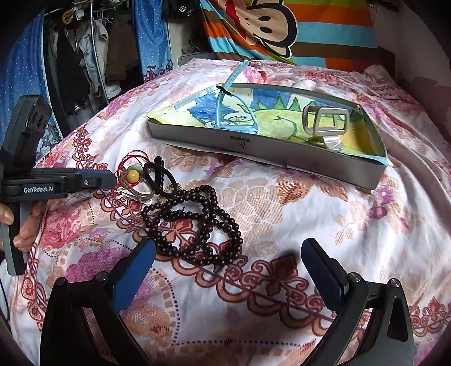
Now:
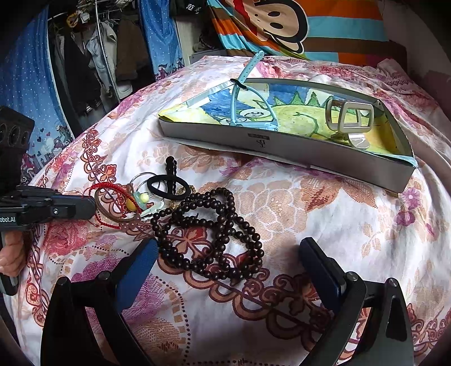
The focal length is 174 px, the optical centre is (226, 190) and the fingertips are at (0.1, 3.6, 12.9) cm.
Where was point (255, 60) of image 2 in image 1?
[243, 66]
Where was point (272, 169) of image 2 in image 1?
[252, 168]
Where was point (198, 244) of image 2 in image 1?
[185, 233]
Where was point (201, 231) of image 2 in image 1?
[187, 222]
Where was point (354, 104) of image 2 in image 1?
[329, 109]
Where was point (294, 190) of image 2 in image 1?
[270, 187]
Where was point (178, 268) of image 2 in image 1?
[168, 256]
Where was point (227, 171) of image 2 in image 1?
[210, 170]
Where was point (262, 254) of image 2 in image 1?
[241, 242]
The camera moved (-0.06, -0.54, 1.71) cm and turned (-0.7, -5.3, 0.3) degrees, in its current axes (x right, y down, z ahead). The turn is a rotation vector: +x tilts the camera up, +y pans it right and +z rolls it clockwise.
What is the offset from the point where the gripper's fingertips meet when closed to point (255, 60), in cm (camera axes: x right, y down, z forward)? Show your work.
Match in image 1: (243, 66)
Lens distortion: too large to triangulate
Depth by eye ≈ 15.4 cm
Right of the camera ≈ 3.3 cm
Down from the camera ≈ -14.6 cm
Offset = (right, down, depth) − fingertips = (3.3, -14.6, 15.4) − (0.1, 3.6, 12.9) = (3.2, -18.2, 2.5) cm
Between the fingers? no
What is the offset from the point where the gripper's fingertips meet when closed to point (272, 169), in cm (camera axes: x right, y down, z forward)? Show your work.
Match in image 1: (252, 168)
Lens distortion: small
With the camera's turn undone = (252, 168) rotated by (0.7, 5.3, -0.3) degrees = (269, 165)
Disparity in y = 165 − 169 = -4 px, too small to triangulate
Depth by eye ≈ 16.6 cm
Right of the camera ≈ 4.6 cm
Down from the camera ≈ -2.1 cm
Offset = (right, down, depth) − fingertips = (4.6, -2.1, 16.6) − (0.1, 3.6, 12.9) = (4.5, -5.7, 3.7) cm
Between the fingers? no
